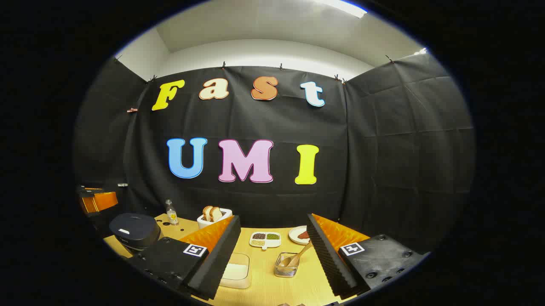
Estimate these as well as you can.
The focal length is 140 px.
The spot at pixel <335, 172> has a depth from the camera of 0.961 m.
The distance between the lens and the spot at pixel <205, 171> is 0.807 m.
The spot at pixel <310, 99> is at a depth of 1.035 m.
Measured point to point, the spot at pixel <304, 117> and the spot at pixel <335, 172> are 0.532 m apart.
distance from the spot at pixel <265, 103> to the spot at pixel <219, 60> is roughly 0.720 m
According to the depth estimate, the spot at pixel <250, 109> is 0.897 m from the camera.
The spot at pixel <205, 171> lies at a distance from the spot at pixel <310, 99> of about 1.028 m.
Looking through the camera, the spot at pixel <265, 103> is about 0.933 m away.
